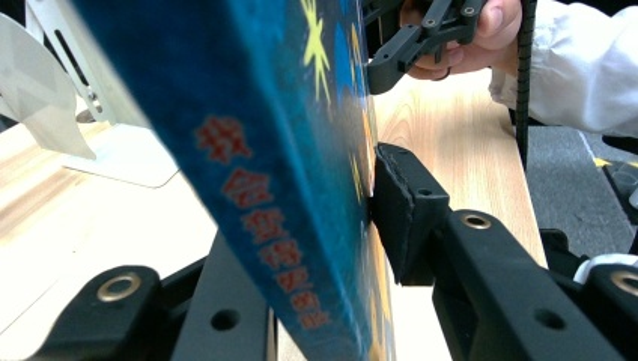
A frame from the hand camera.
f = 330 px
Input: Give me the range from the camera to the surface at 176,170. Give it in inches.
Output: 12.9in
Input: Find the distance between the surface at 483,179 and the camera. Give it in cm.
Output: 30.1cm
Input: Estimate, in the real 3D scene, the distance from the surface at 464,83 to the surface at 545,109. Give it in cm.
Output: 14.3cm
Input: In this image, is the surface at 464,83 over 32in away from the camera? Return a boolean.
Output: false
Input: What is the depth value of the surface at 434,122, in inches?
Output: 14.9in
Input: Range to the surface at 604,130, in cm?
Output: 31.7cm
